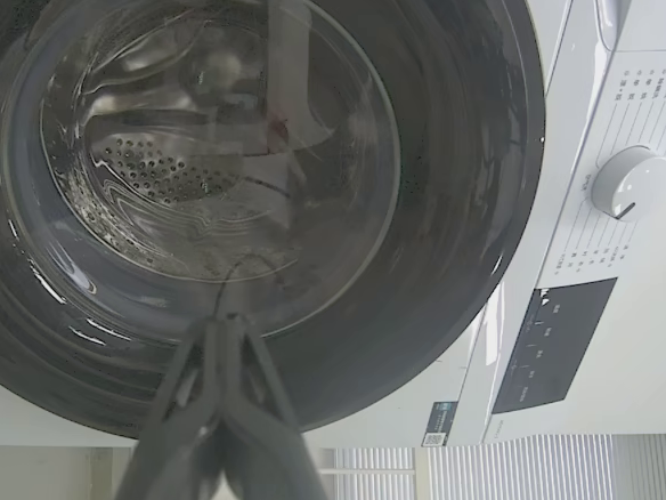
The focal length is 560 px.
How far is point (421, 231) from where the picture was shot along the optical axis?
45.5 centimetres

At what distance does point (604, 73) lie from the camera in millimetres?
441

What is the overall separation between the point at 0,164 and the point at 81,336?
0.16 meters

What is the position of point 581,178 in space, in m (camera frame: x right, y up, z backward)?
(0.193, 0.055, -0.482)

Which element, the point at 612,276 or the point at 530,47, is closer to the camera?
the point at 530,47

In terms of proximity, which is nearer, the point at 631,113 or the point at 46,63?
the point at 46,63

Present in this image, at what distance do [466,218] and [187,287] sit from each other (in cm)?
25.4

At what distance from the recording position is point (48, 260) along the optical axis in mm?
446

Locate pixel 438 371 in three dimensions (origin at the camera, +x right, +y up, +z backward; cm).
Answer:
(9.9, -11.8, -55.6)

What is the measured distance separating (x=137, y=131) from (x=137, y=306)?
6.37 inches

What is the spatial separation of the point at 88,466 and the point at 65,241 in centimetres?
136.6

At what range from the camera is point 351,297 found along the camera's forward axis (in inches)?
19.09

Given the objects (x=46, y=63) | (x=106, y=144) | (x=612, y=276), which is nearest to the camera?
(x=46, y=63)

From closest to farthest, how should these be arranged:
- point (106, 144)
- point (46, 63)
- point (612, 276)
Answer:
1. point (46, 63)
2. point (106, 144)
3. point (612, 276)

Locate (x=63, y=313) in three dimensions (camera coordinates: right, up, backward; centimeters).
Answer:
(-23.1, -5.3, -44.8)

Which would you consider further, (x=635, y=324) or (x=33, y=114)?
(x=635, y=324)

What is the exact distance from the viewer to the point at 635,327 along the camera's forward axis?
0.61m

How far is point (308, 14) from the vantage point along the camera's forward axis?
0.39m

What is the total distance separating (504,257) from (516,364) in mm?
169

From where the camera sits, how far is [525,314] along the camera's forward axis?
0.54 metres

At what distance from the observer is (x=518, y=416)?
0.62 m

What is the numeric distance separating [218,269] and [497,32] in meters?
0.29

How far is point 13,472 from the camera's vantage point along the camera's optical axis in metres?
1.06
